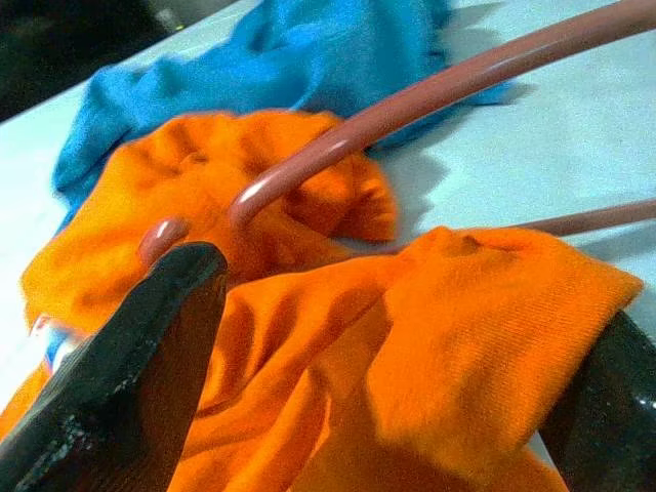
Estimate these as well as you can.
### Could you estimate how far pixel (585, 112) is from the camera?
0.230 m

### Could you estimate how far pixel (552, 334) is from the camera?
0.071 m

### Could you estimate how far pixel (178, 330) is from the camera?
0.071 m

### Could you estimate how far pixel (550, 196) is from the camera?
0.197 m

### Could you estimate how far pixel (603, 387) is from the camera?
0.065 m

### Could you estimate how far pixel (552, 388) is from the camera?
0.069 m

